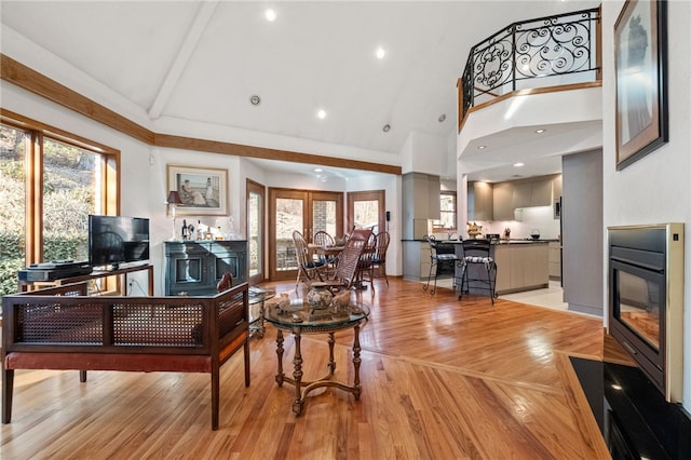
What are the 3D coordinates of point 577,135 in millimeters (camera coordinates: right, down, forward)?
(3052, -1245, 4078)

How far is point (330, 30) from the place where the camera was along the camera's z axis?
466 centimetres

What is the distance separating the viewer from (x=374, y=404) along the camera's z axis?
1.94 m

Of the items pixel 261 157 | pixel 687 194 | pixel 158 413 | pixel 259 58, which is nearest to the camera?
pixel 687 194

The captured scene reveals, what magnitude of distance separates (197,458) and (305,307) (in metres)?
1.00

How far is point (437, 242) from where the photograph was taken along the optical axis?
574 centimetres

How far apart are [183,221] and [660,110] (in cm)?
528

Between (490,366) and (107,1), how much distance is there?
16.0 ft

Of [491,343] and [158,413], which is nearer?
[158,413]

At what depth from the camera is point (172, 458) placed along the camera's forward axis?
1.48 meters

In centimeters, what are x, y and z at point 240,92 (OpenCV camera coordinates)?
(-167, -219, 491)

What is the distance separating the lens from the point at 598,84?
3.63 meters

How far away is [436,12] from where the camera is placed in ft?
16.6

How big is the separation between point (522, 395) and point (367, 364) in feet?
3.60

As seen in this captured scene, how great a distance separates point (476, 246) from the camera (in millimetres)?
4879

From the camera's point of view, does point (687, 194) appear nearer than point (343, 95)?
Yes

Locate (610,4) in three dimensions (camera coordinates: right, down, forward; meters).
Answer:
(1.75, -1.49, 2.05)

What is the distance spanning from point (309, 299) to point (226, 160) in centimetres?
393

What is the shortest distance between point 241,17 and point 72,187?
2.98 meters

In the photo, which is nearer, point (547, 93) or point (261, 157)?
point (547, 93)

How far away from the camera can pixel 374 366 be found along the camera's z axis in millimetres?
2486

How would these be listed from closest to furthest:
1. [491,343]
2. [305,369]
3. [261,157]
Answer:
[305,369], [491,343], [261,157]

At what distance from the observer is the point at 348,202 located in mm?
7695
